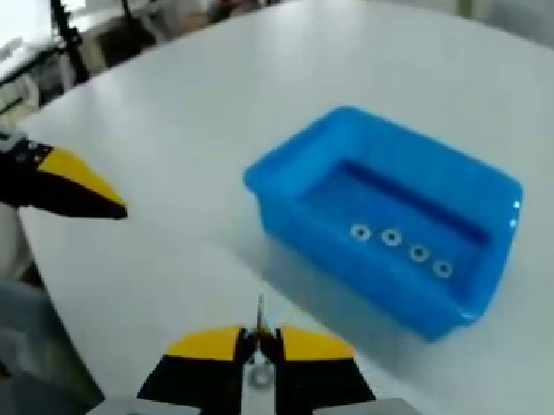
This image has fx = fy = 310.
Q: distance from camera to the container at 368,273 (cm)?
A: 16.9 cm
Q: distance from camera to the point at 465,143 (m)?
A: 0.291 m
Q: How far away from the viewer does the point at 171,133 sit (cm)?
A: 35.3 cm
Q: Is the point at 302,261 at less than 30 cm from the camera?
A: yes
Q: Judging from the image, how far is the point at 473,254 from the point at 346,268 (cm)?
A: 10.7 cm
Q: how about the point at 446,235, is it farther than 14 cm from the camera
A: yes
